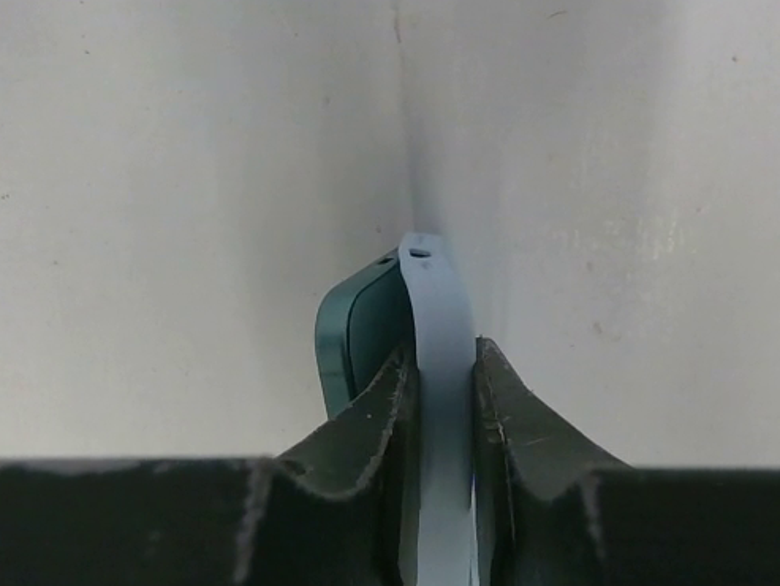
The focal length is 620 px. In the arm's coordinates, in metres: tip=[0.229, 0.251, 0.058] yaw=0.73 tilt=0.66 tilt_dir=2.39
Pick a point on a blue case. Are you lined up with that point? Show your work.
Blue case: at (443, 328)
Going straight down, the gripper lands at: (446, 354)
Gap right in the picture ≈ 0.000 m
Gap up in the picture ≈ 0.008 m
Picture right, in the arm's axes = (cos(yaw), sin(yaw)) = (cos(0.73), sin(0.73)) = (0.745, 0.667)
Picture up, in the arm's axes = (-sin(yaw), cos(yaw)) = (-0.667, 0.745)
Move = gap right × picture right + gap up × picture up = 0.000 × (0.745, 0.667) + 0.008 × (-0.667, 0.745) = (-0.005, 0.006) m
New position = tip + move = (0.229, 0.251) + (-0.005, 0.006) = (0.224, 0.257) m
Distance to move = √((-0.005)² + 0.006²) = 0.008 m
Lined up (within 0.02 m)? 0.008 < 0.02, so yes
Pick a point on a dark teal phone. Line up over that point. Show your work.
Dark teal phone: at (347, 336)
Going straight down, the gripper lands at: (446, 354)
Gap right in the picture ≈ -0.023 m
Gap up in the picture ≈ 0.006 m
Picture right, in the arm's axes = (cos(yaw), sin(yaw)) = (cos(0.73), sin(0.73)) = (0.745, 0.667)
Picture up, in the arm's axes = (-sin(yaw), cos(yaw)) = (-0.667, 0.745)
Move = gap right × picture right + gap up × picture up = -0.023 × (0.745, 0.667) + 0.006 × (-0.667, 0.745) = (-0.021, -0.011) m
New position = tip + move = (0.229, 0.251) + (-0.021, -0.011) = (0.208, 0.240) m
Distance to move = √((-0.021)² + (-0.011)²) = 0.024 m
Already lined up (within 0.02 m)? 0.024 ≥ 0.02, so no
